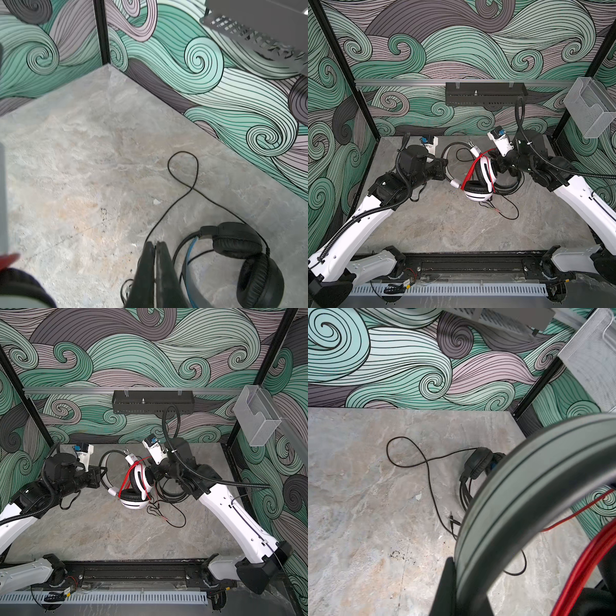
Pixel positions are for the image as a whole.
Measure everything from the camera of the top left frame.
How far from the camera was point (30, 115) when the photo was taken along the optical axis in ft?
1.935

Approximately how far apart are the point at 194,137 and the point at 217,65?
0.221 meters

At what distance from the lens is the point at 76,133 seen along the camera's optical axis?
0.571m

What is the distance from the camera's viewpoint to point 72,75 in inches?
29.29

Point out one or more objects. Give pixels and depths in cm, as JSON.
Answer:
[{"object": "black headphones", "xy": [247, 261], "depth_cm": 39.0}]

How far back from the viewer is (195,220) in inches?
18.10

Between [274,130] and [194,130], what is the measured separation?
238 millimetres

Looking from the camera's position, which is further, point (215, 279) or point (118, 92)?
point (118, 92)

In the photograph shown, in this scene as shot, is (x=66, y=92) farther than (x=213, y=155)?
Yes

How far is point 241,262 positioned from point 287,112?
1.221ft

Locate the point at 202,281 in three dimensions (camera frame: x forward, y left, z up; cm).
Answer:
(39.0, -10.8, -26.6)

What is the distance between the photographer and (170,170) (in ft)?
1.747

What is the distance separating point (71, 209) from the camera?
1.459ft

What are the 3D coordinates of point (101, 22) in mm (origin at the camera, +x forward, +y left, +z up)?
(691, 211, 496)

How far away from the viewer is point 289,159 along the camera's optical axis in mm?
508

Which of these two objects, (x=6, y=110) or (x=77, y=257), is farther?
(x=6, y=110)

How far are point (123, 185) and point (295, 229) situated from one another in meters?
0.483

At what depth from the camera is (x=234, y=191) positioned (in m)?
0.515
